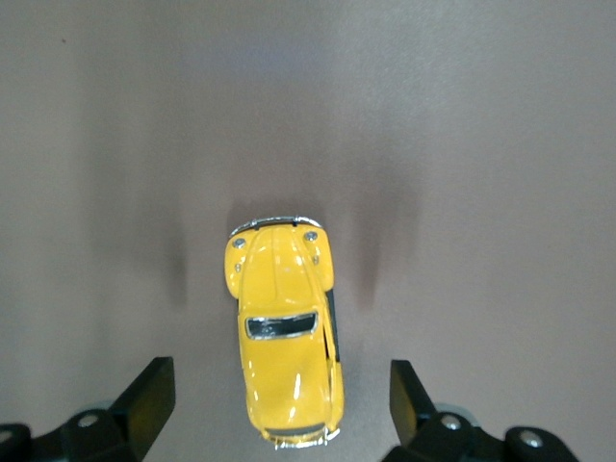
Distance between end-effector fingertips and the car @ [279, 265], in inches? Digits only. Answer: 1.8
